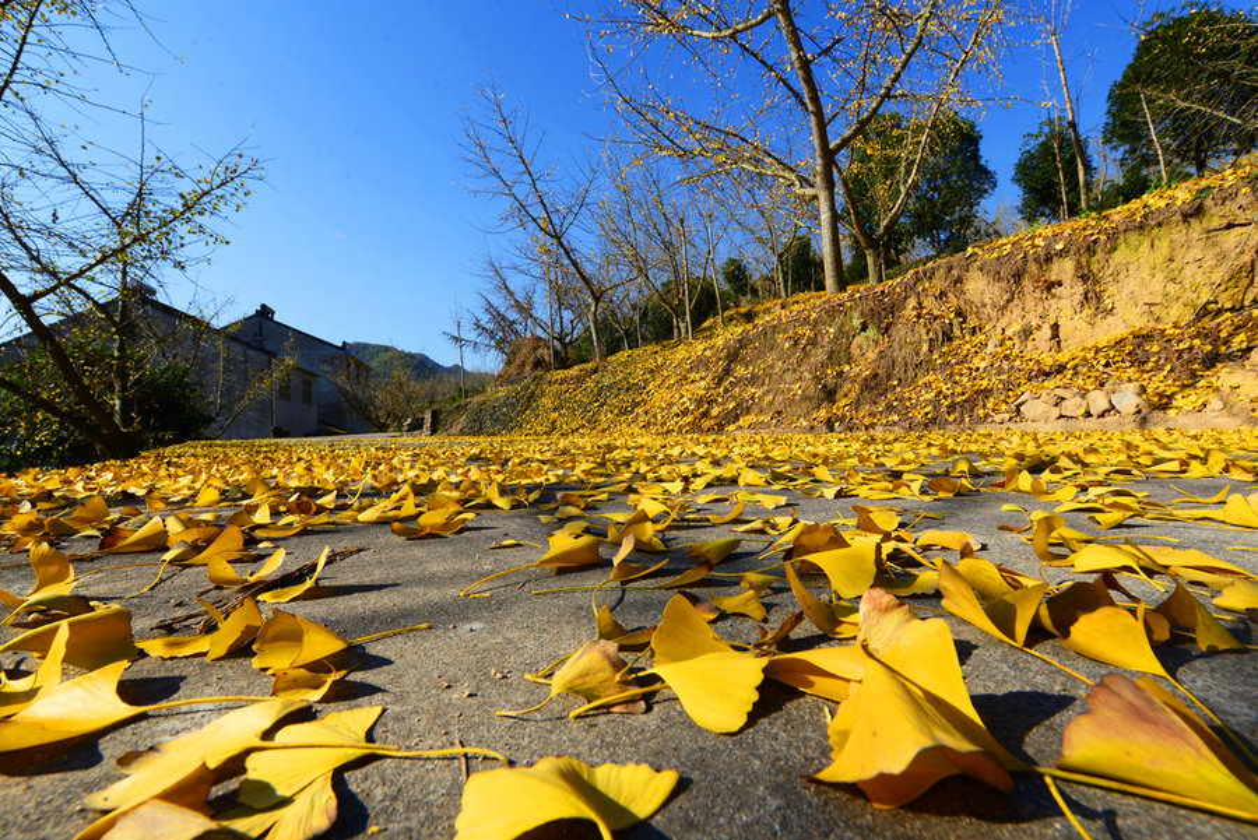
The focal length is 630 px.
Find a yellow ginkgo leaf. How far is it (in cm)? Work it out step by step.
Location: (182, 762)
Edges: (78, 835), (294, 700)
Span in the image = sqrt((294 - 78)^2 + (835 - 700)^2) = 255 px
Physical span: about 6.2 cm
Depth = focal length * physical span / span in the image = 630 * 6.2 / 255 = 15.3 cm
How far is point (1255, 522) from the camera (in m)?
0.185
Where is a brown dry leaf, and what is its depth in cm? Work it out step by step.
Location: (910, 713)
Edges: (882, 593), (924, 791)
Span in the image = sqrt((924 - 882)^2 + (791 - 593)^2) = 202 px
Physical span: about 4.9 cm
Depth = focal length * physical span / span in the image = 630 * 4.9 / 202 = 15.3 cm
